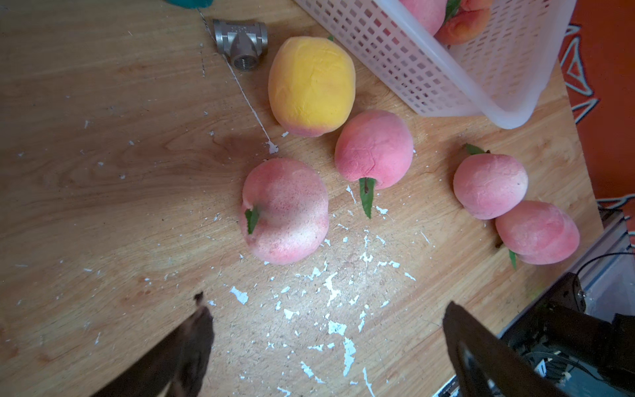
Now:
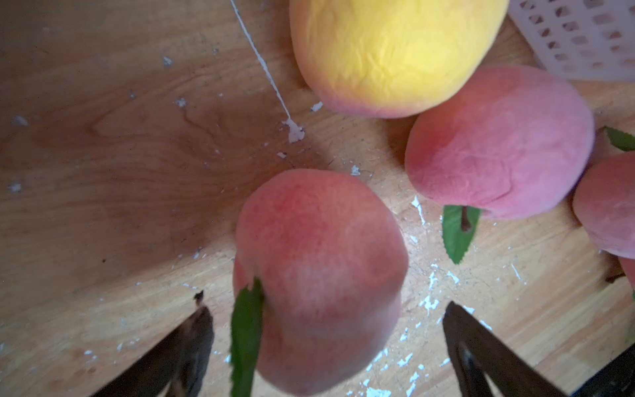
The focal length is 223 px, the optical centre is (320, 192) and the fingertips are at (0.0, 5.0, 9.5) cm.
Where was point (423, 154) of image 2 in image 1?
[339, 153]
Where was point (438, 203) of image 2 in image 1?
[355, 183]
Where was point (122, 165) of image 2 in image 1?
[178, 166]
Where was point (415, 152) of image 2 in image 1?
[337, 154]
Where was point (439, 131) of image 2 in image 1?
[343, 141]
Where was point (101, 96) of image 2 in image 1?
[171, 130]
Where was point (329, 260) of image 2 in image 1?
[285, 182]
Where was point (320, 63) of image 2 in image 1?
[281, 110]
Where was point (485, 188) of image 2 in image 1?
[365, 164]
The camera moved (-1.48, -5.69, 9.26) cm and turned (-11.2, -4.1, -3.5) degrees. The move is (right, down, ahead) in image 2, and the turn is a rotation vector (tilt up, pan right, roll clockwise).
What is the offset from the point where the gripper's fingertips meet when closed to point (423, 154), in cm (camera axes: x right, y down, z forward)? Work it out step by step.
In image 1: (339, 153)
Lens distortion: small
Without the rotation = (339, 153) rotated by (11.2, 4.1, 3.5) degrees = (361, 107)
Disparity in x = 361 - 423 = -62 px
Pixels from centre = 361 - 320 = 41 px
Depth = (focal length · move right - pixels from centre · move ahead) / disparity = (223 · (-1.48) - 41 · 9.26) / (-62) = (-330.04 - 379.66) / (-62) = -709.7 / (-62) = 11.4 cm
Right of the camera ≈ 5.3 cm
Down from the camera ≈ -1.8 cm
From the fingertips = (right, down, depth) - fingertips = (5.3, -1.8, 11.4) - (0.0, 5.0, 9.5) = (5.3, -6.8, 1.9) cm
Between the fingers? no
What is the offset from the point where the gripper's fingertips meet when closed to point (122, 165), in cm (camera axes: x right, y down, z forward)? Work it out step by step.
In image 1: (178, 166)
Lens distortion: small
Without the rotation = (178, 166) rotated by (11.2, 4.1, 3.5) degrees = (197, 114)
Disparity in x = 197 - 122 = 75 px
Pixels from centre = 197 - 320 = -123 px
Depth = (focal length · move right - pixels from centre · move ahead) / disparity = (223 · (-1.48) - (-123) · 9.26) / 75 = (-330.04 - (-1138.98)) / 75 = 808.94 / 75 = 10.8 cm
Right of the camera = (x - centre x) · depth / focal length = (122 - 320) · 10.8 / 223 = -9.6 cm
Down from the camera = (y - centre y) · depth / focal length = (165 - 192) · 10.8 / 223 = -1.3 cm
From the fingertips = (right, down, depth) - fingertips = (-9.6, -1.3, 10.8) - (0.0, 5.0, 9.5) = (-9.6, -6.3, 1.3) cm
Between the fingers? no
